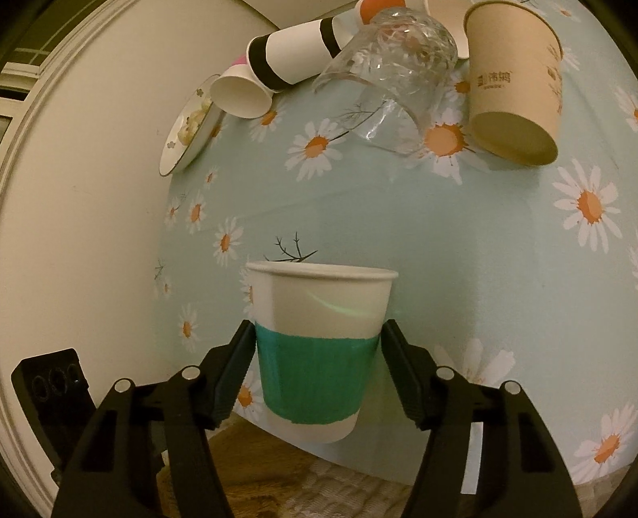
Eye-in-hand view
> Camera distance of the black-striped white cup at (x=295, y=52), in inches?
approximately 6.5in
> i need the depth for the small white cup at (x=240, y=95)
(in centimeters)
approximately 22.4cm
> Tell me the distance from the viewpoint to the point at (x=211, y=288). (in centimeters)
approximately 25.1cm
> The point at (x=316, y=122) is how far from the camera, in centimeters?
approximately 19.7cm
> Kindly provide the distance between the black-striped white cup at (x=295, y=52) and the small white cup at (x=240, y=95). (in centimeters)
approximately 8.8cm
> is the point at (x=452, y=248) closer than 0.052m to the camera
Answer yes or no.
no
